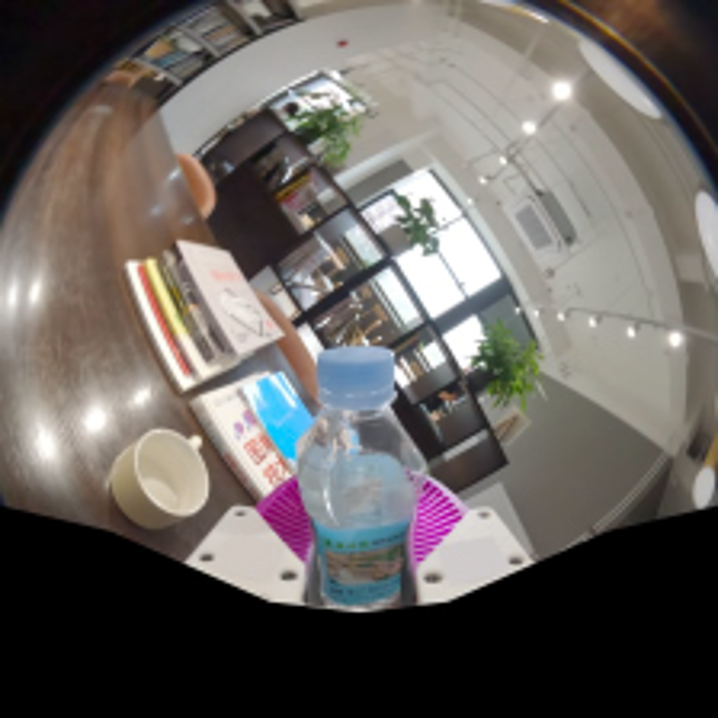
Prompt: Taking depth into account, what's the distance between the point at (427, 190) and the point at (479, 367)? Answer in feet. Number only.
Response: 17.4

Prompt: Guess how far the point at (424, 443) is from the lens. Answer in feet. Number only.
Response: 5.3

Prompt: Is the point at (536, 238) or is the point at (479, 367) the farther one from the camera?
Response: point at (536, 238)

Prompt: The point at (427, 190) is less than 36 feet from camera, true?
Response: Yes.

